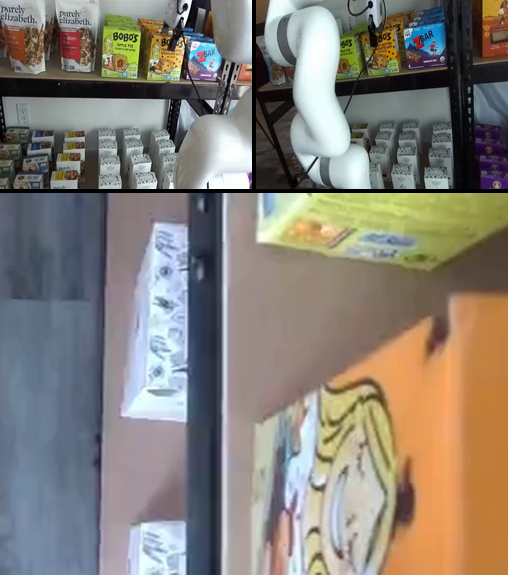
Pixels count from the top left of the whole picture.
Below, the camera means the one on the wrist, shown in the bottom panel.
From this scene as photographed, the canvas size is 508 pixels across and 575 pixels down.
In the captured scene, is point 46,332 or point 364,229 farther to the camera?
point 46,332

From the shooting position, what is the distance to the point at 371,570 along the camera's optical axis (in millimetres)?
155

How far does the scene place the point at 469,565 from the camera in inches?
4.97

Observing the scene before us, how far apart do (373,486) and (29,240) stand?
883mm

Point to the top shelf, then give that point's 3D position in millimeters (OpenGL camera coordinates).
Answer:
(325, 281), at (19, 27, -284)

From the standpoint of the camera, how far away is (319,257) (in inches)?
11.21

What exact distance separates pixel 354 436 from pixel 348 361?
11.3cm

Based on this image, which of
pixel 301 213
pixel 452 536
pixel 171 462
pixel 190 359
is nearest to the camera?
pixel 452 536

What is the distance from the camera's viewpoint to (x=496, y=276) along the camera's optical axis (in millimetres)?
296

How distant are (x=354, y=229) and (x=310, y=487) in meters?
0.085

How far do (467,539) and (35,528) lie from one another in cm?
86.8

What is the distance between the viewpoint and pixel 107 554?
2.944 feet

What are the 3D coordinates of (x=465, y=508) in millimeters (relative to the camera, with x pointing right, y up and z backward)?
(24, -14, -127)

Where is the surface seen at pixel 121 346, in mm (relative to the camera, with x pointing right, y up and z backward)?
(-113, 31, -921)

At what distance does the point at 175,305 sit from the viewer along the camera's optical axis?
2.441ft

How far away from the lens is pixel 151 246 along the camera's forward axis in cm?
75.9

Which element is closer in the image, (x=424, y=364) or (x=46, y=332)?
(x=424, y=364)

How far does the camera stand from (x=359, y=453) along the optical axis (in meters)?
0.166
